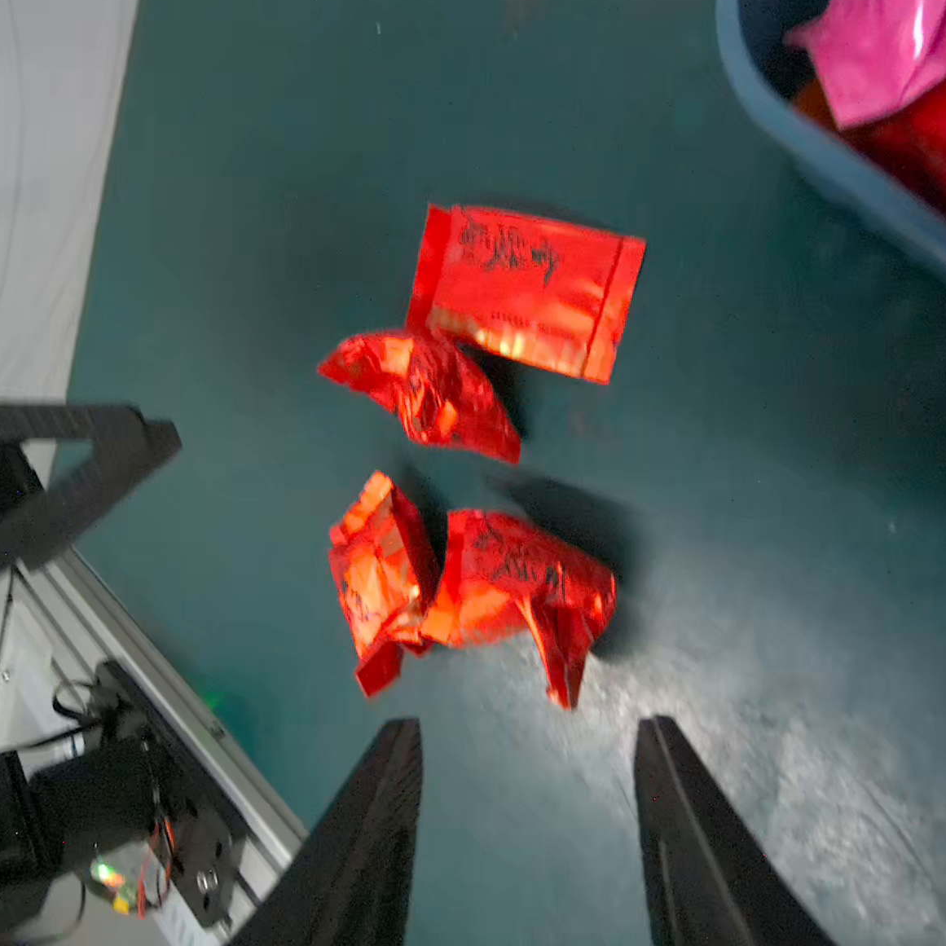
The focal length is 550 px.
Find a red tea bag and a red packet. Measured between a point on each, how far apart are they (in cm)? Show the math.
Red tea bag: pixel (408, 370), depth ≈ 21.9 cm
Red packet: pixel (522, 285), depth ≈ 23.1 cm
Offset in the image plane ≈ 5.8 cm
Depth offset = 23.1 - 21.9 = 1.2 cm
Distance = √(offset in the image plane² + depth offset²) = √(5.8² + 1.2²) = 5.9 cm
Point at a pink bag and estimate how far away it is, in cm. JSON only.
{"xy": [908, 24], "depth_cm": 13.3}
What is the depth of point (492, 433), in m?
0.23
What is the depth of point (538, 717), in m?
0.24
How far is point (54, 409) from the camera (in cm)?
15.6
